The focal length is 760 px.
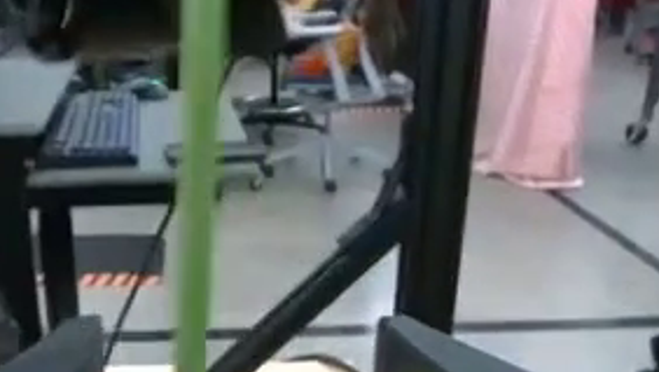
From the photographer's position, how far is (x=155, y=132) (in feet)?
4.272

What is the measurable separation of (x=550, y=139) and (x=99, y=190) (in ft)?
11.074

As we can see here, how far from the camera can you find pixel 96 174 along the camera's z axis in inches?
44.03

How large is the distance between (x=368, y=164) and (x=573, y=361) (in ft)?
7.112

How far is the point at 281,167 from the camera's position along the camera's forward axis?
4.450 m

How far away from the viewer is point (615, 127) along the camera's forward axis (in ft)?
18.320

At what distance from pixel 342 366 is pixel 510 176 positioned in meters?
3.666

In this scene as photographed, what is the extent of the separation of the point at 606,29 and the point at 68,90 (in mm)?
5840

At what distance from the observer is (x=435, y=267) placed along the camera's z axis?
1.861 ft

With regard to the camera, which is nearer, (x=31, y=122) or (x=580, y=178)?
(x=31, y=122)

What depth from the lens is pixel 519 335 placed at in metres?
2.733

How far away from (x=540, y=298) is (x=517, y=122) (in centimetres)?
138.3

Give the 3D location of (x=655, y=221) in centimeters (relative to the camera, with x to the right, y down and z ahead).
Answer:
(149.9, 17.6, 393.7)

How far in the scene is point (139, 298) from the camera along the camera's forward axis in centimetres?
278.0

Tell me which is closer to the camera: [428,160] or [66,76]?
[428,160]

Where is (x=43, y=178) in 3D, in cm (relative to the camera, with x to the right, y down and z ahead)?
(-43.7, -1.2, 110.5)

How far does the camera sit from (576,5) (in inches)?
156.31

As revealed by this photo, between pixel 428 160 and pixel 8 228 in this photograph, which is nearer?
pixel 428 160

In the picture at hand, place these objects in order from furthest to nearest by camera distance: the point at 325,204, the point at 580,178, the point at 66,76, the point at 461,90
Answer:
1. the point at 580,178
2. the point at 325,204
3. the point at 66,76
4. the point at 461,90

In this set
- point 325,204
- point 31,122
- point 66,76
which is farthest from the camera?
point 325,204

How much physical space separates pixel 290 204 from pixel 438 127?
336.2 cm

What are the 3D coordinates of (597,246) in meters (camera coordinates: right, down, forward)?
(1.129, 0.272, 3.567)

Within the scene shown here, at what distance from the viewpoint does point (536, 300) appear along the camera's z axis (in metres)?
3.010
